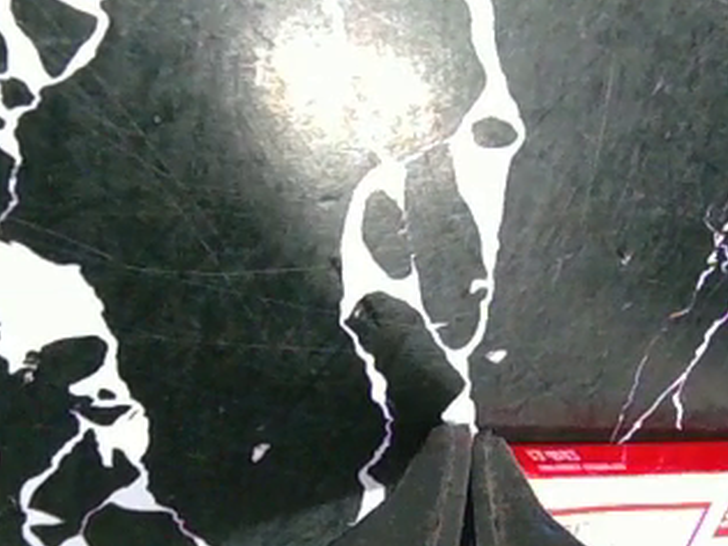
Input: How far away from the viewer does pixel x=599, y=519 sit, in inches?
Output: 6.1 inches
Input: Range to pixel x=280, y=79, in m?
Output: 0.109 meters
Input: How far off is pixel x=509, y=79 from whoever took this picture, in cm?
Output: 11.9 centimeters
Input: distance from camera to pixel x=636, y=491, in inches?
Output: 6.1 inches
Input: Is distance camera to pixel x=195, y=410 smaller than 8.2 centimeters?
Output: no
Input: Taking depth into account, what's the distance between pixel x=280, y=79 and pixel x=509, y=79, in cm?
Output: 3.0 centimeters
